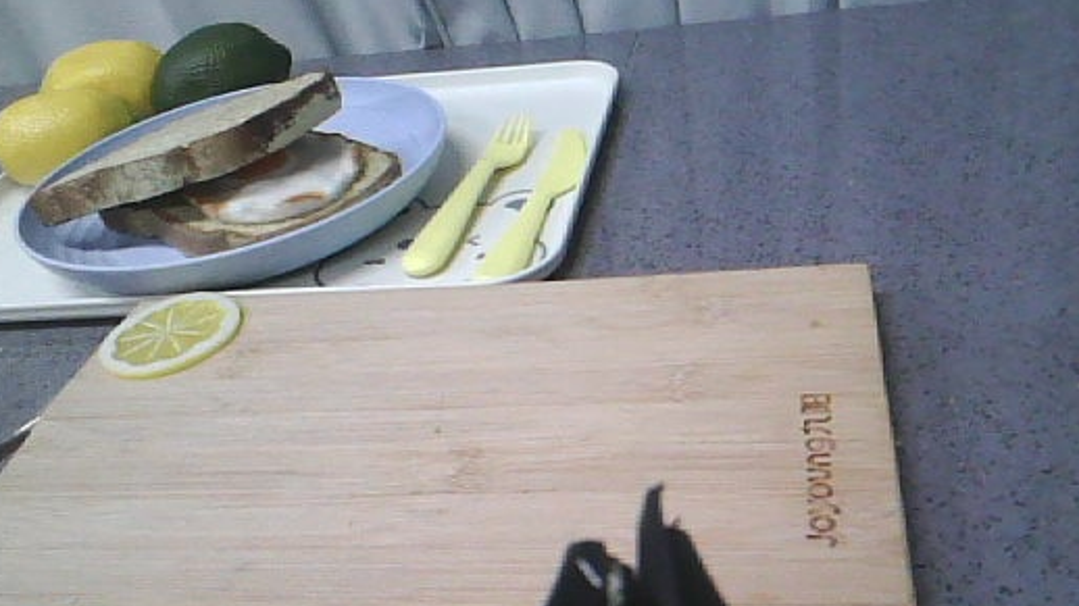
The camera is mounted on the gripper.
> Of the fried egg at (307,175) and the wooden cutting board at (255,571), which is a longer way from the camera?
the fried egg
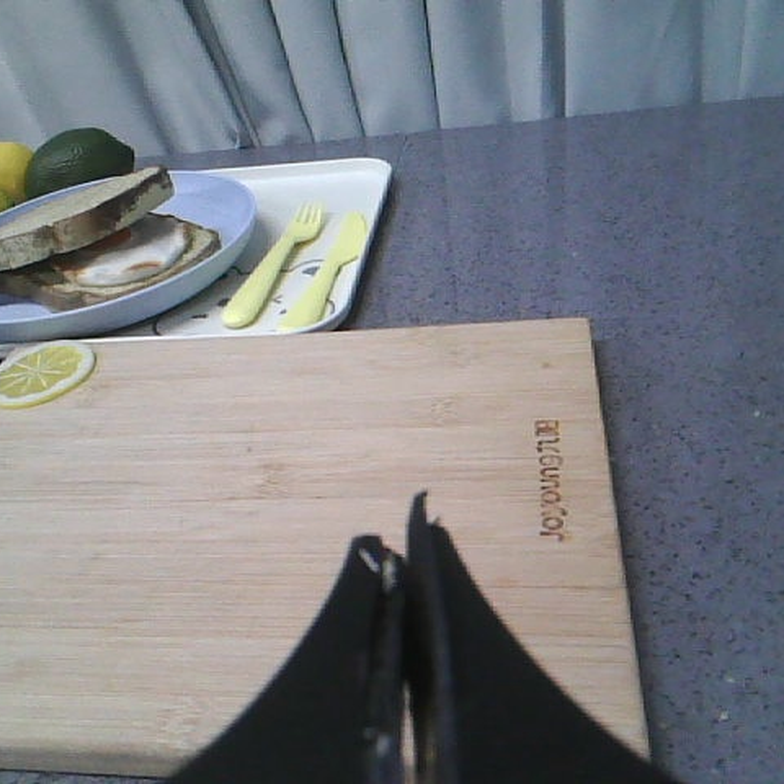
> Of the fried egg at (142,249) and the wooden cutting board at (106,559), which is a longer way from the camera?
the fried egg
